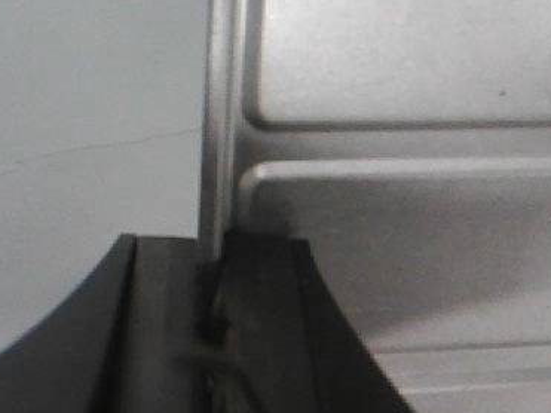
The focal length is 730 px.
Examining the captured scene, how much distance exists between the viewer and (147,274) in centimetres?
10.8

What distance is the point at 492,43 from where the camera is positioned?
0.394 feet

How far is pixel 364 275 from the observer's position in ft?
0.46

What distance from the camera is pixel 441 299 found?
0.477 feet

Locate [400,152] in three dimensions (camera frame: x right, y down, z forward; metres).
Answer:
(0.020, -0.009, 0.122)

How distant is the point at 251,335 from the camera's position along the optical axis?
0.09 meters

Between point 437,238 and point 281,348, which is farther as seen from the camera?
point 437,238

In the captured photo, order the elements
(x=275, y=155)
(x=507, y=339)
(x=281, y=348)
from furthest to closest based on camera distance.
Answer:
1. (x=507, y=339)
2. (x=275, y=155)
3. (x=281, y=348)

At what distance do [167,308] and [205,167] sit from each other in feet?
0.08

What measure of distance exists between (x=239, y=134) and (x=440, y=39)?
3.5cm

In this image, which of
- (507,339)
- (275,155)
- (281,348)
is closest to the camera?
(281,348)

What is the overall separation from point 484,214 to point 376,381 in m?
0.06

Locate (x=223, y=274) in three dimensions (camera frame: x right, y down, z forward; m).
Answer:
(-0.007, 0.009, 0.104)

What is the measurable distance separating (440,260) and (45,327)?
0.257 ft

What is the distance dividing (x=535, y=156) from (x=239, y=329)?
0.227ft

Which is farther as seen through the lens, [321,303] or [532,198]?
[532,198]

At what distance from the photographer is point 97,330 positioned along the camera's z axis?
87 mm

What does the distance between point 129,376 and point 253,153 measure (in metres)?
0.04

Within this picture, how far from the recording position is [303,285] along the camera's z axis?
104 millimetres

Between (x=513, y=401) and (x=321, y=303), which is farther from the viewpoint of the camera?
(x=513, y=401)

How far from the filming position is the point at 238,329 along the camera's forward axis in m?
0.09

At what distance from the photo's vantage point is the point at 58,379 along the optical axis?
0.07 metres

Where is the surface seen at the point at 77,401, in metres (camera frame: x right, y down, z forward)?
(-0.019, 0.019, 0.071)
